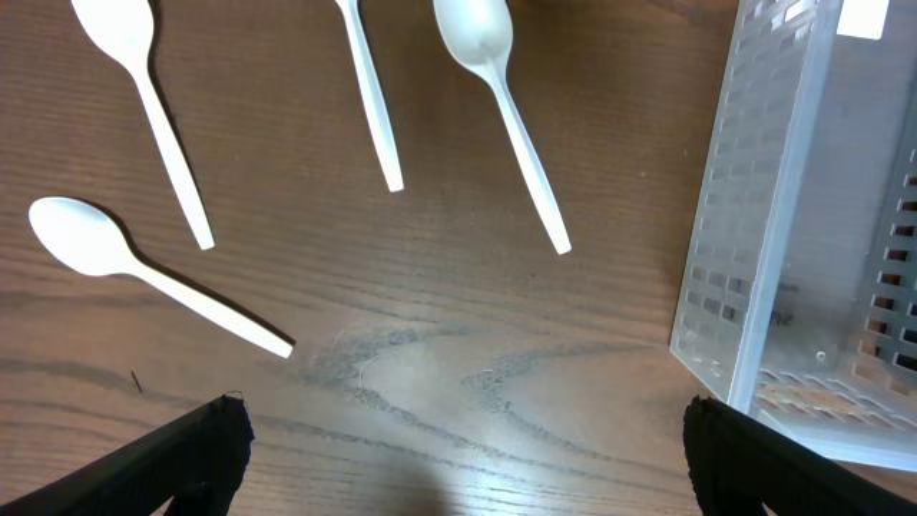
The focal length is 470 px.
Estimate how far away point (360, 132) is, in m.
0.260
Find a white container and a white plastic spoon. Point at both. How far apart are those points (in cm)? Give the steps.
White container: pixel (794, 331), depth ≈ 27.1 cm
White plastic spoon: pixel (78, 231), depth ≈ 26.4 cm
Offset in the image plane ≈ 42.0 cm
Depth offset = 27.1 - 26.4 = 0.7 cm
Total distance = √(offset in the image plane² + depth offset²) = √(42.0² + 0.7²) = 42.0 cm
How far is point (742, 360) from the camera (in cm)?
18.9
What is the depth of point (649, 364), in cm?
27.5
